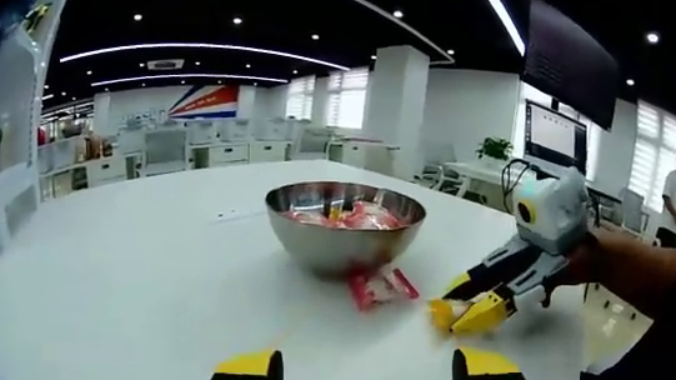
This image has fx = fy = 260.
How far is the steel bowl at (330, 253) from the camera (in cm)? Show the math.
Actual span ≈ 15.1 cm
Opposite edges: (274, 229), (417, 229)
Apparent span = 417 − 274 = 143 px
Depth = focal length × actual span ÷ apparent span = 260 × 15.1 ÷ 143 = 27.5 cm
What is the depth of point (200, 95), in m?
5.492
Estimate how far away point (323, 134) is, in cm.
274.1
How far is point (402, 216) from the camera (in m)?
0.367
